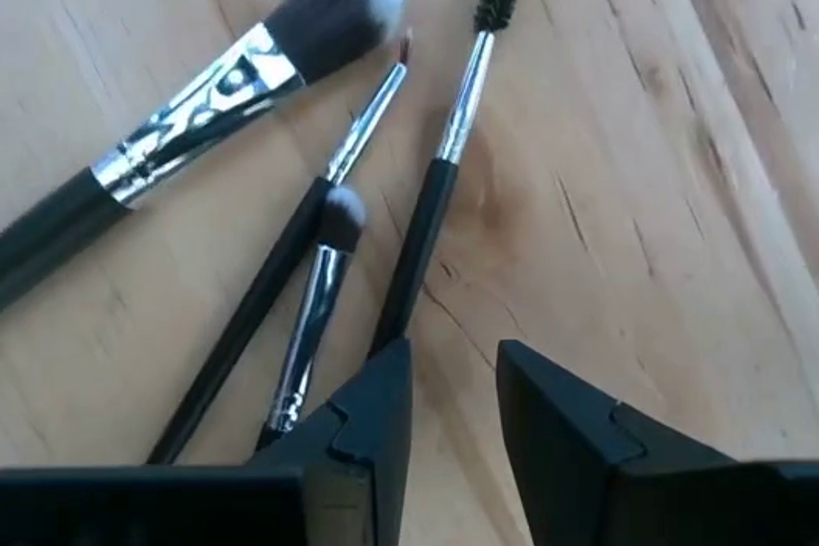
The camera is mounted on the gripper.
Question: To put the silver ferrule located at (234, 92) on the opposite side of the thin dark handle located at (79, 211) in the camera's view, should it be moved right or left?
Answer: left

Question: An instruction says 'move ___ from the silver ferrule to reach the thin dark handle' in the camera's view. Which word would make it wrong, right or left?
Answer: right

